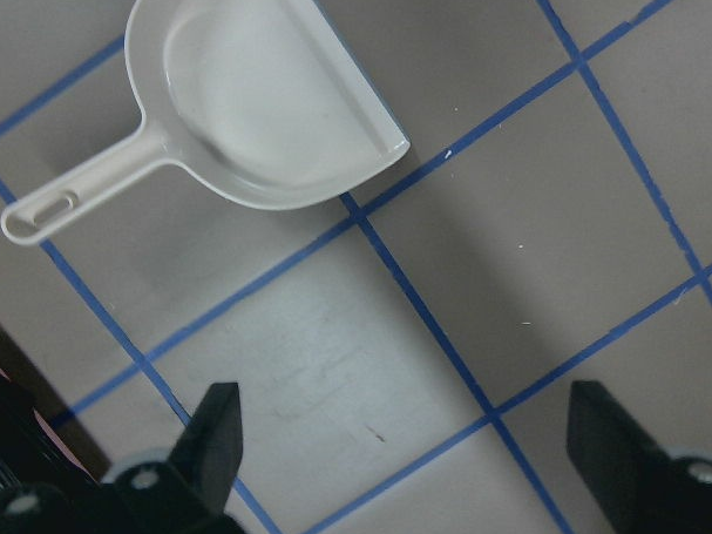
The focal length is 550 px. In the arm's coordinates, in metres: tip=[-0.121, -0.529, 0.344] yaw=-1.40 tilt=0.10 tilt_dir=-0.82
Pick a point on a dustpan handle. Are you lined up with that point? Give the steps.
Dustpan handle: at (47, 209)
Where the gripper would land: (356, 240)
Gap right in the image ≈ -0.229 m
Gap up in the image ≈ 0.039 m
Image right, in the arm's axes = (cos(yaw), sin(yaw)) = (cos(-1.40), sin(-1.40)) = (0.170, -0.985)
Image up, in the arm's axes = (-sin(yaw), cos(yaw)) = (0.985, 0.170)
Move = gap right × image right + gap up × image up = -0.229 × (0.170, -0.985) + 0.039 × (0.985, 0.170) = (-0.001, 0.232) m
Goal = tip + move = (-0.121, -0.529) + (-0.001, 0.232) = (-0.122, -0.297) m
Length of the move = √((-0.001)² + 0.232²) = 0.232 m
Lined up (within 0.02 m)? 0.232 ≥ 0.02, so no
